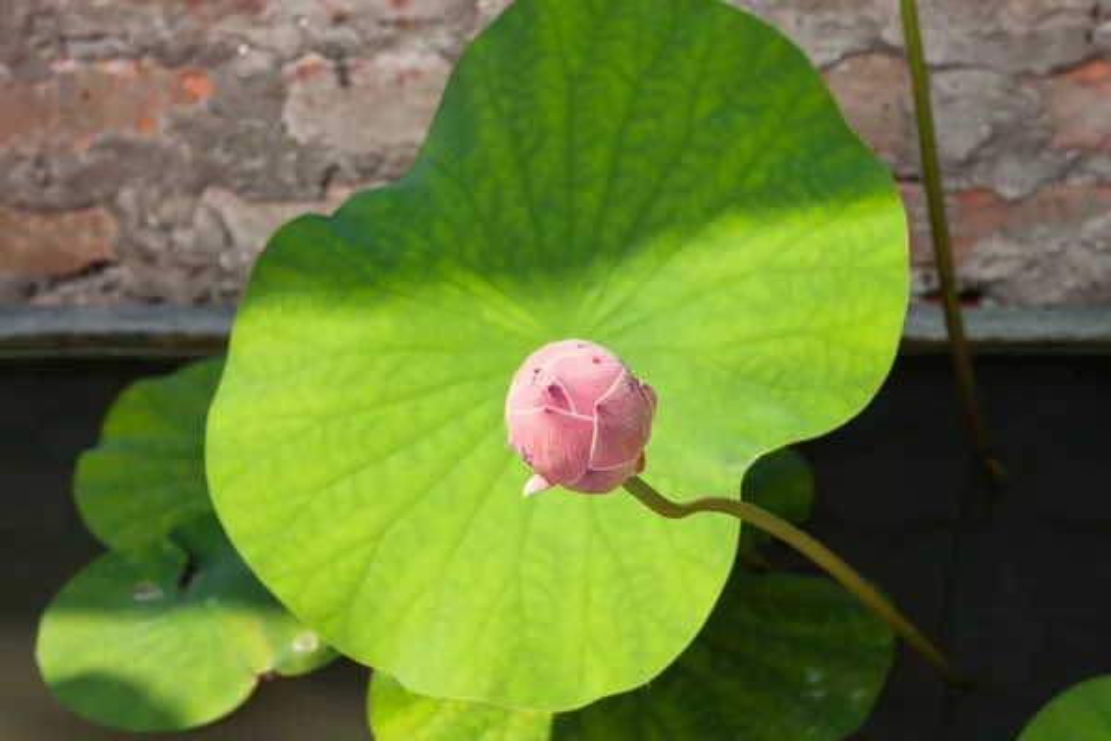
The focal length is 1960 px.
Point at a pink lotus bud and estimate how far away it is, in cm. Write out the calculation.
Location: (578, 417)
Endpoints: (545, 345), (611, 489)
Span in the image = √((611 - 545)² + (489 - 345)²) = 158 px
Physical span ≈ 6.2 cm
Depth = focal length · physical span / span in the image = 1960 · 6.2 / 158 = 76.9 cm
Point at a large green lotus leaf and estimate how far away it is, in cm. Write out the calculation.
Location: (167, 634)
Endpoints: (37, 649), (312, 630)
Span in the image = √((312 - 37)² + (649 - 630)²) = 276 px
Physical span ≈ 16.8 cm
Depth = focal length · physical span / span in the image = 1960 · 16.8 / 276 = 119.3 cm
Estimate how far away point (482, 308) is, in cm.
103.1
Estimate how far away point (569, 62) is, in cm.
106.0
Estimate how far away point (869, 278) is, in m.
1.000
